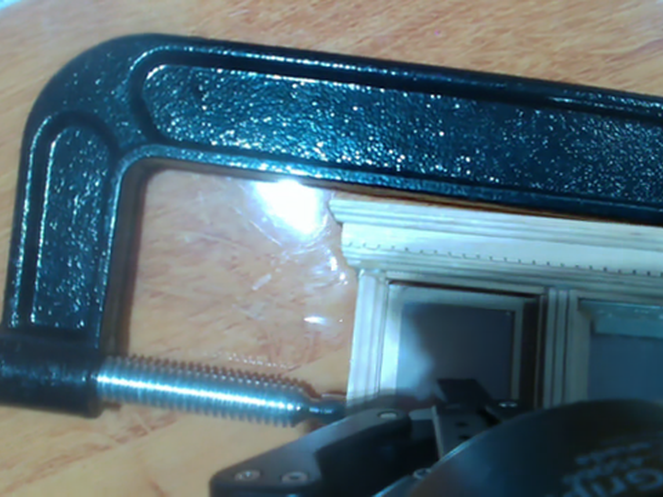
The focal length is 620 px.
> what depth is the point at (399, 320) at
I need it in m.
0.217 m
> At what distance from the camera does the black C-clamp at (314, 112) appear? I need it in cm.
22.0 cm
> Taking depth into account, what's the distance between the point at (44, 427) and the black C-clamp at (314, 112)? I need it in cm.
15.3 cm
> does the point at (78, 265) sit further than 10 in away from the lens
No
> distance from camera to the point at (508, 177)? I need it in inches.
8.6 in
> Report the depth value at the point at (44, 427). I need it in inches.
9.3 in
